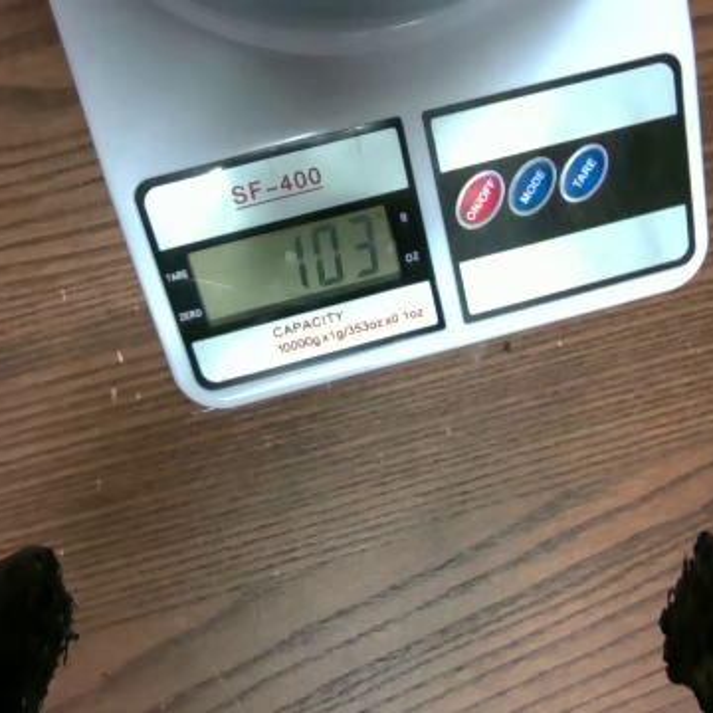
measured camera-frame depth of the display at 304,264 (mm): 166
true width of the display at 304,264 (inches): 0.7
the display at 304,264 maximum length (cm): 5.1
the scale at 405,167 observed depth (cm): 16.2
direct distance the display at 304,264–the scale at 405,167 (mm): 35
